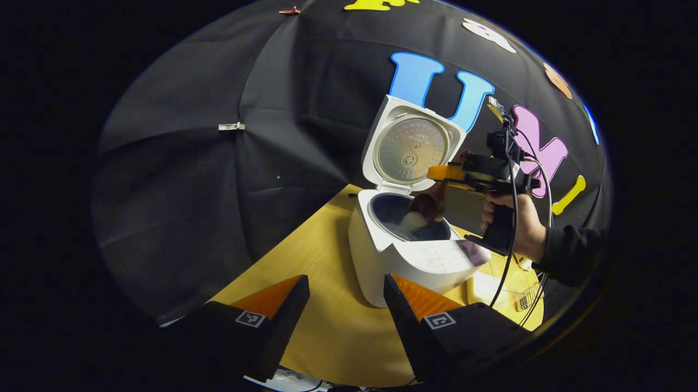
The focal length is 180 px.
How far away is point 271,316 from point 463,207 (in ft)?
2.439

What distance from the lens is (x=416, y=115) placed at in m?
0.320

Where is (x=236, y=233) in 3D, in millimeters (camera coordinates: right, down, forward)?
(-465, 153, 608)

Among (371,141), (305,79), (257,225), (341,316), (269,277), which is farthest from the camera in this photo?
(257,225)

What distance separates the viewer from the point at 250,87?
15.74 inches

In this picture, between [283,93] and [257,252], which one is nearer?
[283,93]

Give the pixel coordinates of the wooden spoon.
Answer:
(428, 207)

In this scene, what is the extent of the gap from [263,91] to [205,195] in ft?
1.501

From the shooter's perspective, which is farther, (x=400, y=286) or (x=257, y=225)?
(x=257, y=225)

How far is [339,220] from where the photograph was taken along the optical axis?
0.532m

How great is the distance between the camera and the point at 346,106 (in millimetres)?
506

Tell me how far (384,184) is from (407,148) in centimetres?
11.9

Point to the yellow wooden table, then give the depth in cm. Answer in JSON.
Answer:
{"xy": [327, 326], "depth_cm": 22.5}

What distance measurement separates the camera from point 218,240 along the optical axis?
1.783ft

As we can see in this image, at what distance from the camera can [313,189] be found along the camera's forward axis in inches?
30.02

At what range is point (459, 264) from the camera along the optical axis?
8.17 inches

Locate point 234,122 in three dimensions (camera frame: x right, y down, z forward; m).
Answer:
(-0.385, -0.304, 0.440)

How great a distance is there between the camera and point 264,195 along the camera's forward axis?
2.131ft

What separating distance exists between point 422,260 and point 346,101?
559 mm

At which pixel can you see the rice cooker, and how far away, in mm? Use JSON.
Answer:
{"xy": [414, 256], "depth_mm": 208}
